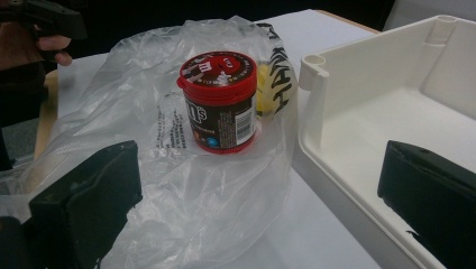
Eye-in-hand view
A grasp on the jar requires a jaw opening of about 6 cm.
The maximum extent of the jar is roughly 9 cm.
The bag at (168, 185) and the tray at (359, 101) sit about 22 cm from each other.
The bag appears at a camera distance of 17 cm.
